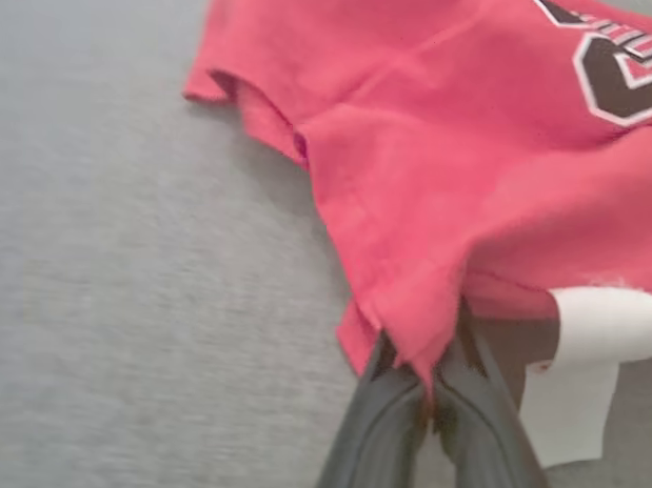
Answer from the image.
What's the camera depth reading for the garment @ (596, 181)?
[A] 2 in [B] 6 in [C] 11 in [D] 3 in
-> [B]
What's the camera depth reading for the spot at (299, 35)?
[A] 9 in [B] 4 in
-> [A]
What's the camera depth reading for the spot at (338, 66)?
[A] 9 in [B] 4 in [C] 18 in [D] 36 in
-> [A]
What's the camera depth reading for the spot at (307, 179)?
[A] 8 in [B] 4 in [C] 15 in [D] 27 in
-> [A]
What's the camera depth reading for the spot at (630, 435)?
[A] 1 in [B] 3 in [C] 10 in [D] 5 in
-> [D]
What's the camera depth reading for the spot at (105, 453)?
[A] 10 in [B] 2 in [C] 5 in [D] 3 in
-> [C]
